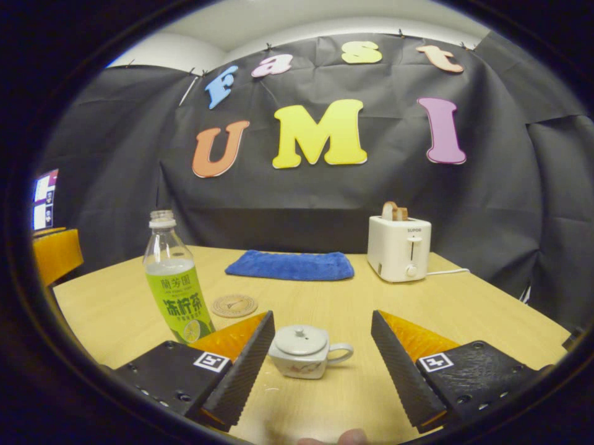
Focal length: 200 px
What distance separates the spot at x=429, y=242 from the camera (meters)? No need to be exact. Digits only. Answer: 0.39
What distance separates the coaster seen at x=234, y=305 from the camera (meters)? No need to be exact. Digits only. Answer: 0.34
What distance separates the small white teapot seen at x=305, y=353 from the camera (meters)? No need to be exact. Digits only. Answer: 0.14
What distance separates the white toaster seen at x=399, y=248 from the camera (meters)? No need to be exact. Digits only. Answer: 0.41
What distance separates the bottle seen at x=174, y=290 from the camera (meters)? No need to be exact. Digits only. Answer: 0.16
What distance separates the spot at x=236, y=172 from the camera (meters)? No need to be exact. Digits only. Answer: 0.82
